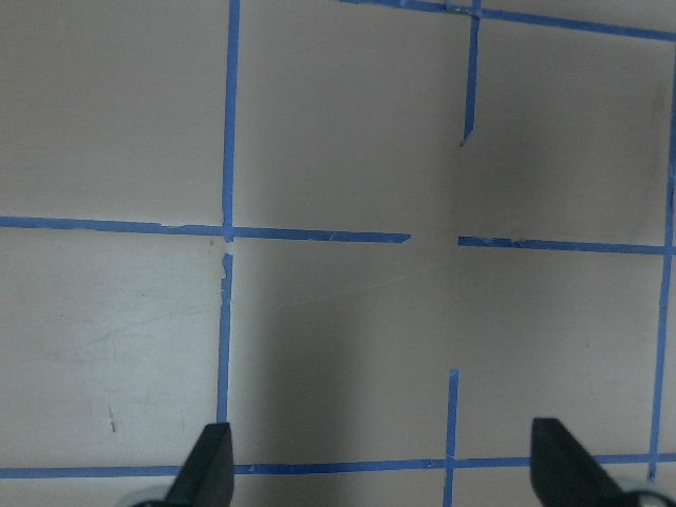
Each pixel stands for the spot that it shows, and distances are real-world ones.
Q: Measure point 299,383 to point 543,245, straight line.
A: 30.1 cm
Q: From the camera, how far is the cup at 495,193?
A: The camera can't see the cup from here.
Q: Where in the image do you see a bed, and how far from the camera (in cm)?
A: I can't see the bed here.
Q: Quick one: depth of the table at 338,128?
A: 49.4 cm
